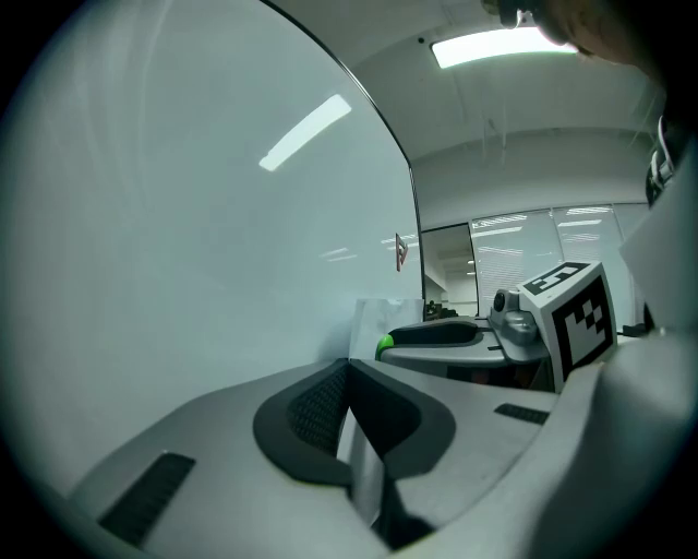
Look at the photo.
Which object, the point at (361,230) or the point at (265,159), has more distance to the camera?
I'd go with the point at (361,230).
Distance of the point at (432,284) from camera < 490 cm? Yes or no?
Yes
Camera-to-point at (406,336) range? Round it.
Somewhere near 17 cm.
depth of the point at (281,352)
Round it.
Around 8 cm.
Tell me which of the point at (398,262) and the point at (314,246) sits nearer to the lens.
The point at (314,246) is closest.
